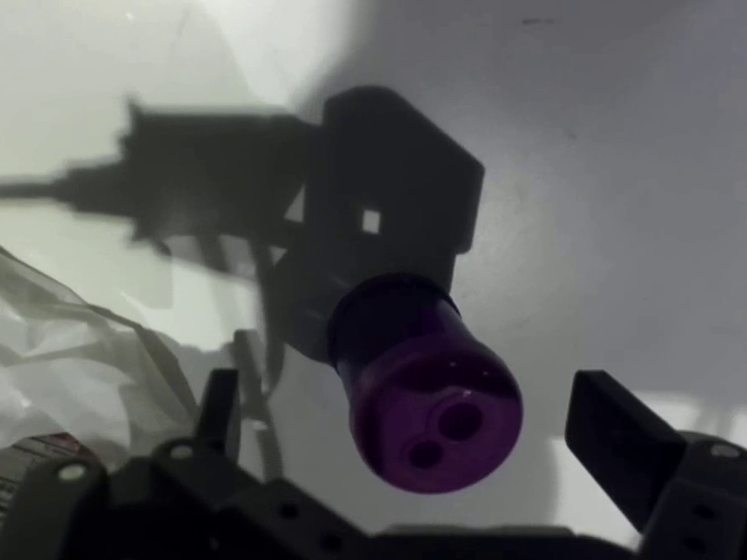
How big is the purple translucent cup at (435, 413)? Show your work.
Physical size ≈ 7.0 cm
Endpoints: (341, 300), (486, 475)
Size in the image = √((486 - 341)² + (475 - 300)²) = 227 px
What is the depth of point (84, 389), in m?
0.17
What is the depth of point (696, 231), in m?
0.20
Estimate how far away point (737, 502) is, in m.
0.09
